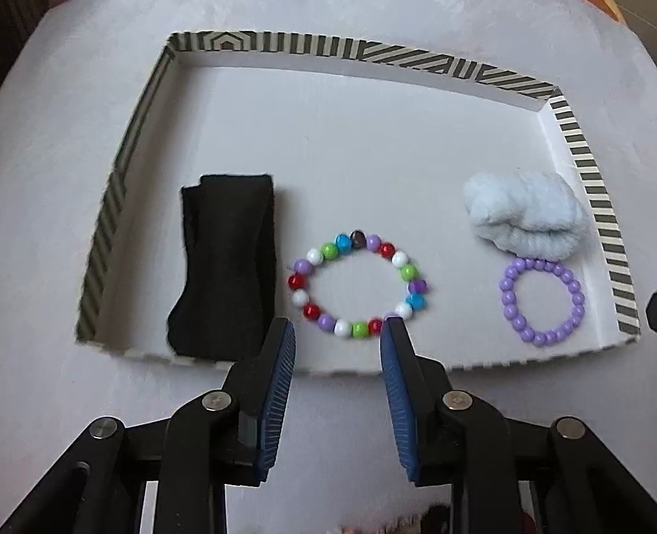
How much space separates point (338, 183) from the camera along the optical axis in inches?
9.35

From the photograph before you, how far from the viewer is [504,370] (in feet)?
0.681

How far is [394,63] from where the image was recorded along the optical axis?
262 millimetres

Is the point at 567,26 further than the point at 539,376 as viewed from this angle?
Yes

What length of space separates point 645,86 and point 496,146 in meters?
0.328

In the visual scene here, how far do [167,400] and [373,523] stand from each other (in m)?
0.127

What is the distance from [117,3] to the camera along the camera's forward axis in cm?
24.7

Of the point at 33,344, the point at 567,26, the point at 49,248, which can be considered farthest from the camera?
the point at 567,26

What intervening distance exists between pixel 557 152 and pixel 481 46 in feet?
0.393

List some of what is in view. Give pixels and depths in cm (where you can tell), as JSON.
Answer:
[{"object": "purple bead bracelet", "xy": [543, 302]}, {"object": "light blue fluffy scrunchie", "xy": [525, 212], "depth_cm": 21.0}, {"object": "multicoloured bead bracelet", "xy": [358, 287]}, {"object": "black folded band", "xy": [228, 262]}]

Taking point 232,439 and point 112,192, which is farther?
point 112,192

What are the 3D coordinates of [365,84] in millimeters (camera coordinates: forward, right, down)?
(272, 29, -142)

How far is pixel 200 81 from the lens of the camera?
254 mm

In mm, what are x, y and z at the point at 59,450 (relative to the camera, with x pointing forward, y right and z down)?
(158, -152, 109)

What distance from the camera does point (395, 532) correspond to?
0.163m

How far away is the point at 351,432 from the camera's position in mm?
187

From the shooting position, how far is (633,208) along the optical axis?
0.275 meters

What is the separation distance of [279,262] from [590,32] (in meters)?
0.444
